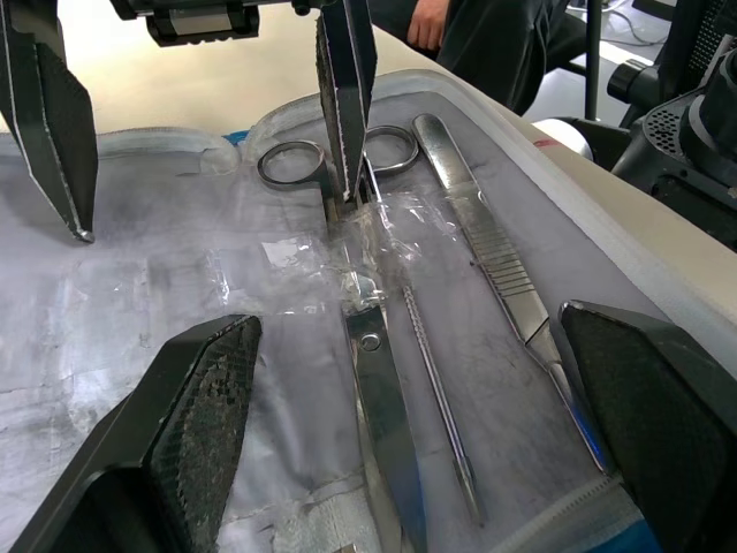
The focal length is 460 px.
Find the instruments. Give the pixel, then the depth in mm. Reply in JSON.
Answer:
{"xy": [378, 379], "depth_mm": 96}

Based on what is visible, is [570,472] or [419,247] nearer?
[570,472]

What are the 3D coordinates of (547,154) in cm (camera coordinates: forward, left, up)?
(14.6, -5.7, 3.8)

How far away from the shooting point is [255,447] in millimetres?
88

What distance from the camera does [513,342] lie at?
0.099m

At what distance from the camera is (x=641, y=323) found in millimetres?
78

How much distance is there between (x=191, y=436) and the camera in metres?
0.065

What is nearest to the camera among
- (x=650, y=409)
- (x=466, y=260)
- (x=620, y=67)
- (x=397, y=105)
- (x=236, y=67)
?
(x=650, y=409)

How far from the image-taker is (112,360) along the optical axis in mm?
102

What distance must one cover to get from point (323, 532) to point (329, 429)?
18 millimetres

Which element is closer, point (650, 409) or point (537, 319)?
point (650, 409)

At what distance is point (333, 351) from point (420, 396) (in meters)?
0.022

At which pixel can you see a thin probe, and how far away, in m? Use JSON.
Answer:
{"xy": [435, 392], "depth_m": 0.093}

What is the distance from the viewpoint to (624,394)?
2.99 inches

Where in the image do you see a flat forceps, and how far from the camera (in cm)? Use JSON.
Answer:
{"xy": [479, 236], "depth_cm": 11.9}

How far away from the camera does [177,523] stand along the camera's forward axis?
0.060m

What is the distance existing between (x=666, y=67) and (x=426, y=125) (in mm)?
460

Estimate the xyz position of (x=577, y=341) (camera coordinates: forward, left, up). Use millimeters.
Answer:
(92, -42, -14)

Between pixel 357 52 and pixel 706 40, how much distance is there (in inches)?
18.61

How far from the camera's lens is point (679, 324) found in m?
0.097
